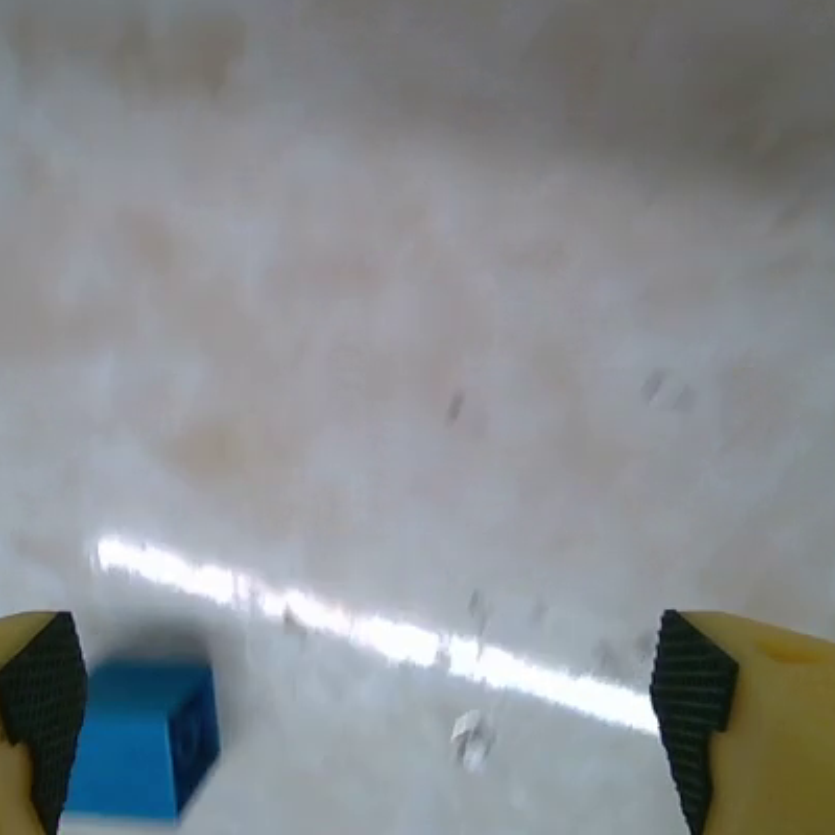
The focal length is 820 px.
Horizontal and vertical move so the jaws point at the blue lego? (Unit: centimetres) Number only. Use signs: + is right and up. -5.9, -12.0
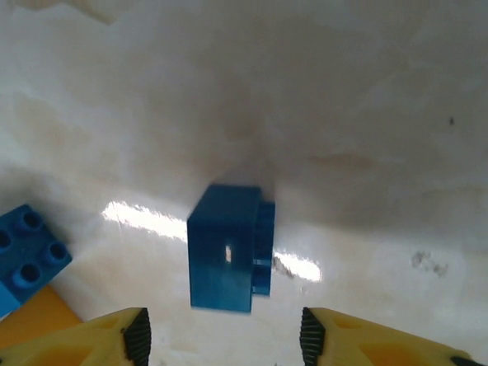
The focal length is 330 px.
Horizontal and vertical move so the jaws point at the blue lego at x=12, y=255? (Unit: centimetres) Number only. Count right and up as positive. -7.9, +0.2
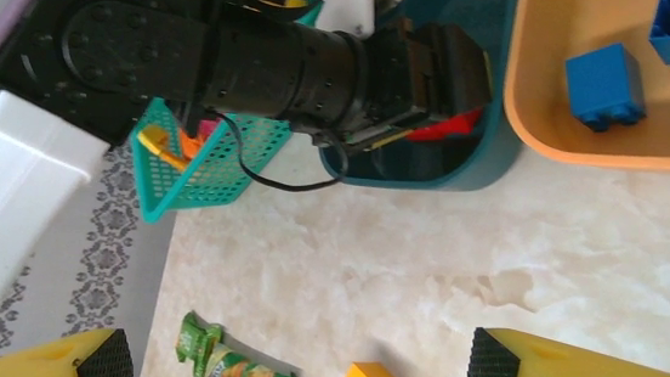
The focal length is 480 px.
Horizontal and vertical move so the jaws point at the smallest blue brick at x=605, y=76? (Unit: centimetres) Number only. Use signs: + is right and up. +18.2, +0.1
